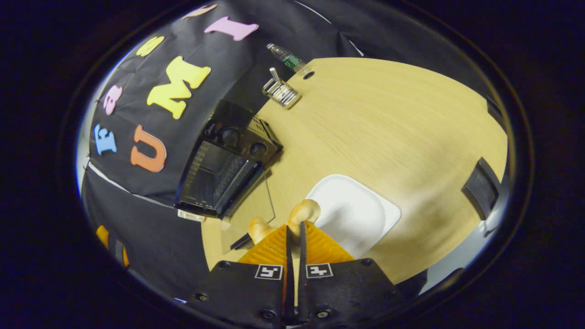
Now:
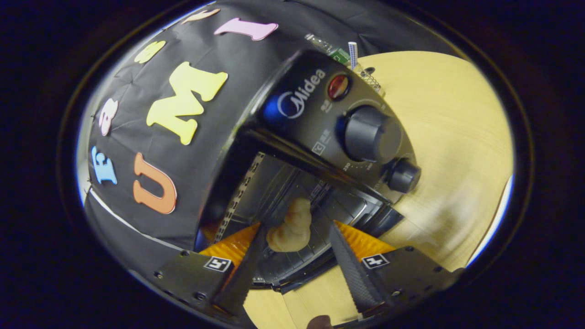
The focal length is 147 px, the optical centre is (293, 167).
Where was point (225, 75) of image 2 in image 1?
[208, 69]
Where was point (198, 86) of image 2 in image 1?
[187, 77]
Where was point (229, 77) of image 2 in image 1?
[211, 71]
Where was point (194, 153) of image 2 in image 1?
[182, 125]
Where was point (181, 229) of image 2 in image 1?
[166, 184]
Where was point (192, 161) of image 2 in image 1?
[180, 131]
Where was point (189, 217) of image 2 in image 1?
[174, 173]
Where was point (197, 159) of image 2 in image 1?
[183, 129]
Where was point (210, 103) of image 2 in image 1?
[196, 90]
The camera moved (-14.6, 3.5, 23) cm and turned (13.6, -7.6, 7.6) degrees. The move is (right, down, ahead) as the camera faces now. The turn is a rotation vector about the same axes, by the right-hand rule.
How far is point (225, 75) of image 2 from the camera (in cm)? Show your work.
Same point in image 1: (208, 69)
Lens distortion: too large to triangulate
Depth by eye ≈ 41.2 cm
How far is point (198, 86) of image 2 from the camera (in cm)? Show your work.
Same point in image 1: (187, 77)
Lens distortion: too large to triangulate
Depth by eye ≈ 40.0 cm
